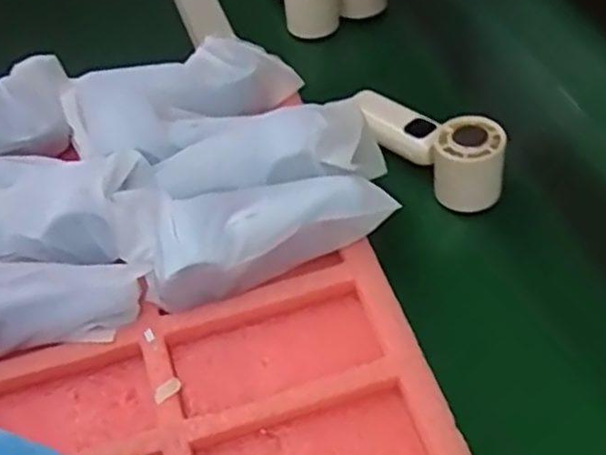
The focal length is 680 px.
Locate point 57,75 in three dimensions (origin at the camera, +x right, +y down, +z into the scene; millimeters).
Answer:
(-196, -120, 562)

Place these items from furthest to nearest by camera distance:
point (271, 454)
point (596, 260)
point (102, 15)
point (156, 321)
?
point (102, 15)
point (596, 260)
point (156, 321)
point (271, 454)

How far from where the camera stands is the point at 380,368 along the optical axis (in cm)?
44.0

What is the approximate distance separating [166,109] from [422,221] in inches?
9.10

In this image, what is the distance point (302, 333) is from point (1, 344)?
20.2 cm

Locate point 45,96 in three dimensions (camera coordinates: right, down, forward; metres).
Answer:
(-0.204, -0.102, 0.552)

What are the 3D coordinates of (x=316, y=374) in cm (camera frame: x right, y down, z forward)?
(0.9, 9.7, 44.2)

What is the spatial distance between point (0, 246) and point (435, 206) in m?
0.346

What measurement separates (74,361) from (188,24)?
0.578 m

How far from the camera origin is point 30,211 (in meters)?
0.469

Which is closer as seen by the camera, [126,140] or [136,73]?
[126,140]

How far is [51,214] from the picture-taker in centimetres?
46.3

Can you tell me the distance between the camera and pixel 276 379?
1.480 feet

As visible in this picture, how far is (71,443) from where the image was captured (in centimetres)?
42.6

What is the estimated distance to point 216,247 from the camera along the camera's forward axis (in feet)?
1.528

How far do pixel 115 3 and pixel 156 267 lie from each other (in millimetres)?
584

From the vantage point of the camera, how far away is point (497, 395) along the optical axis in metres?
0.494

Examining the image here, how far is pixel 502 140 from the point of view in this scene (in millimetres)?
535

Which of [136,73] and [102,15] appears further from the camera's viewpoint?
[102,15]

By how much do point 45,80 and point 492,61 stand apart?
68.7 cm

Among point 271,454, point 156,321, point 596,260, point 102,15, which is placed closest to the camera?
point 271,454

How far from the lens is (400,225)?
1.942 ft

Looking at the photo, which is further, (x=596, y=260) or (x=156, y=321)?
(x=596, y=260)
